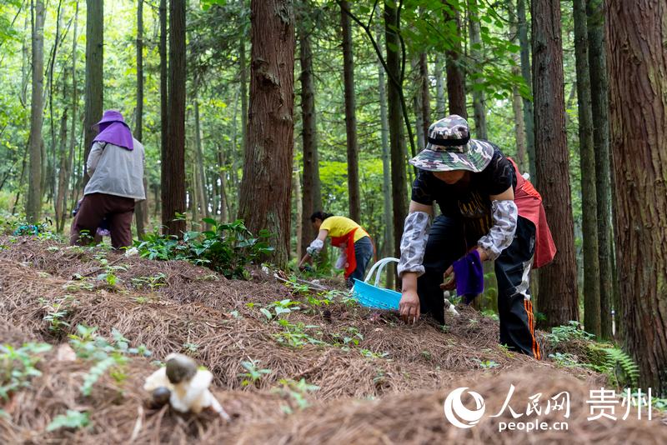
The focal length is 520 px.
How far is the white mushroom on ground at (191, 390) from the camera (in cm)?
159.4
